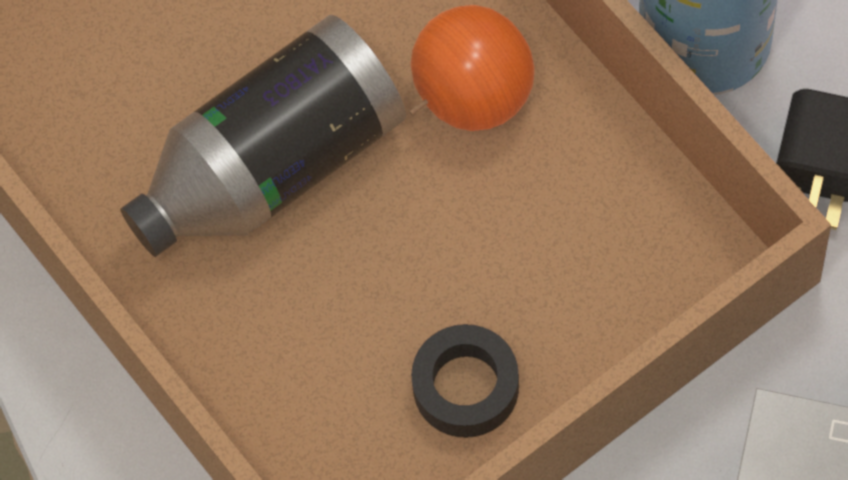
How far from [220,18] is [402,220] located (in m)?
0.150

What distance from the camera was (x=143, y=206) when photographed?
1.613 metres

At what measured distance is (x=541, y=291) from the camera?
1637 mm

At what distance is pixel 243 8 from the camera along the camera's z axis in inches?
67.10

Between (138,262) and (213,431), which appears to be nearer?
(213,431)

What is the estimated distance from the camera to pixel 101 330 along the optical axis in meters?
1.615

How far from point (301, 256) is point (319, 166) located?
53 millimetres

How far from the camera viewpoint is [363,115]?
5.322 feet

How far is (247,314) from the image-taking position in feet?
5.379

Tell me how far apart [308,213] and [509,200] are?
0.102 metres

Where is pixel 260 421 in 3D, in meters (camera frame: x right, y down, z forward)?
(-0.081, 0.090, 1.618)

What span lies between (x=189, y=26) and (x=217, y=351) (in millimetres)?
181

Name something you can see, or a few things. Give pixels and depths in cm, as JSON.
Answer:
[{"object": "plug", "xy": [817, 148], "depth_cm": 162.8}]

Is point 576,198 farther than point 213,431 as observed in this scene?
Yes

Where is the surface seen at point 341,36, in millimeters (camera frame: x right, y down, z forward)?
(-41, -101, 1624)

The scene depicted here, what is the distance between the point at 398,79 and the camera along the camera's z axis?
1685 mm

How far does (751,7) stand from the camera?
158.8cm
